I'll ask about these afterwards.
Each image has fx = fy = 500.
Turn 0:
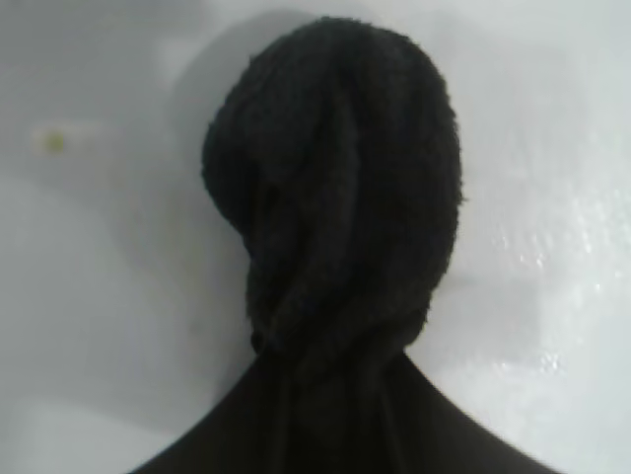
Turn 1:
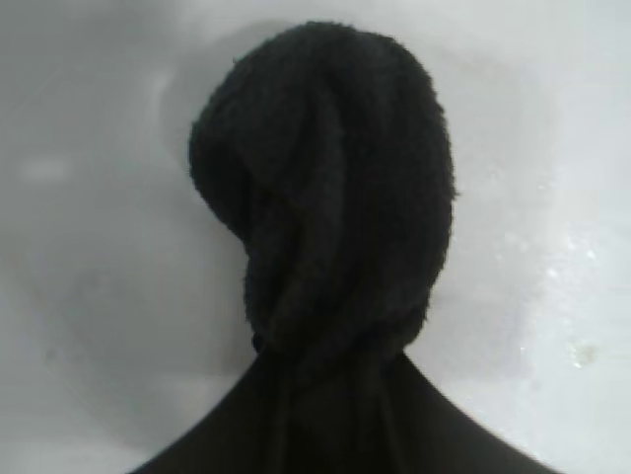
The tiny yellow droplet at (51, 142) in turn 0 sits 5.0 inches from the camera.
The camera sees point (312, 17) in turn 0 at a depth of 4.8 inches.
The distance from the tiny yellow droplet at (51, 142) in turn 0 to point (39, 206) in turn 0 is 0.7 inches.
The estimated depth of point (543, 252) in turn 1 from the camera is 5.3 inches.
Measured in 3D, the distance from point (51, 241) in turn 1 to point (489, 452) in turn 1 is 4.6 inches.
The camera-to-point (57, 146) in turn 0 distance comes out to 5.0 inches.
